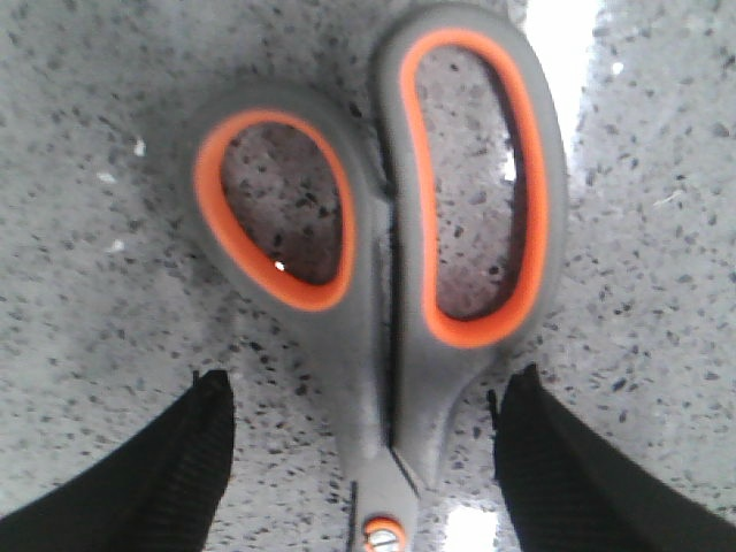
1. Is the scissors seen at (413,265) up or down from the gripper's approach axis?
Up.
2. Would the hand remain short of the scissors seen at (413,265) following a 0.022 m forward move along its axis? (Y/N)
N.
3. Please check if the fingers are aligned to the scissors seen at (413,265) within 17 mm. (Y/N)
N.
